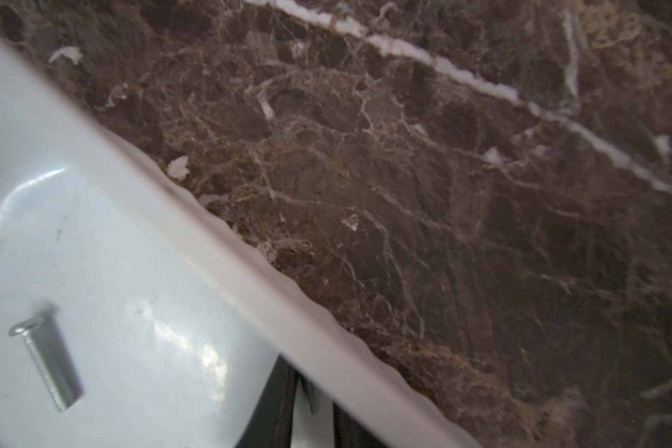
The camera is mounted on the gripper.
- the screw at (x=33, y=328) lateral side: left
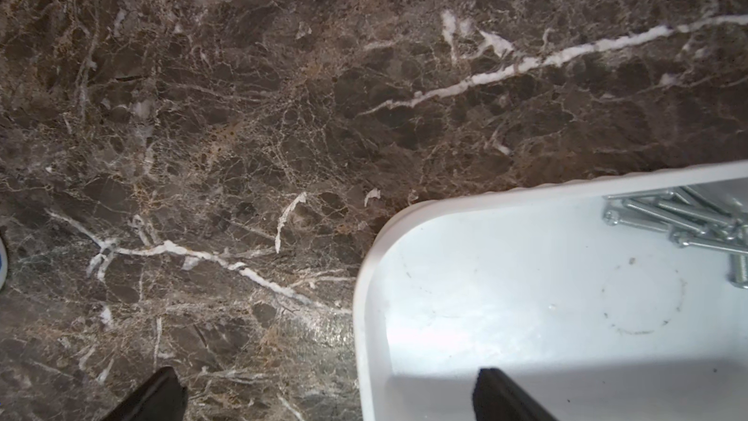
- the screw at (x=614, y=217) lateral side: right
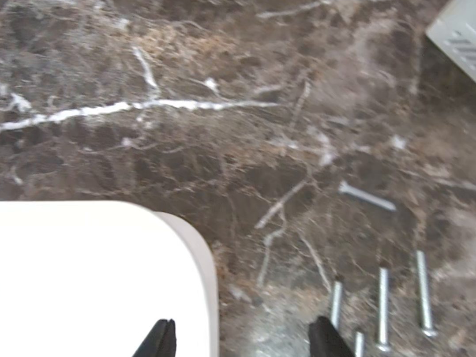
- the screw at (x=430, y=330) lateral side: right
